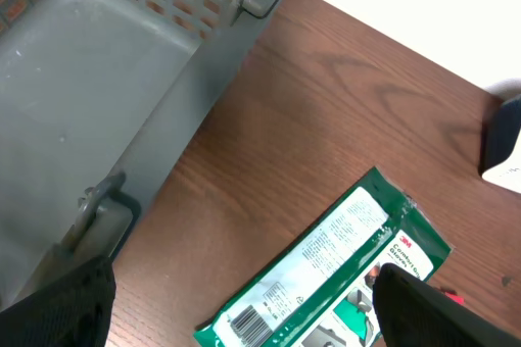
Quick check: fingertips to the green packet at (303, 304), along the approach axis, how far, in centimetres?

18.3 centimetres

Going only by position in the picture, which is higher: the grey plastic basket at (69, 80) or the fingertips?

the grey plastic basket at (69, 80)

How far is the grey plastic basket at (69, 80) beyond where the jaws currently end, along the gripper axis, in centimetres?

31.0 centimetres

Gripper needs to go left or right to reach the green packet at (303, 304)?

right

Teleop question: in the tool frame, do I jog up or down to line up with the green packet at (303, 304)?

down

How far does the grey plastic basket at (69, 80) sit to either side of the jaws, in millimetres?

195 millimetres left

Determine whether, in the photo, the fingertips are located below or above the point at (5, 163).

below

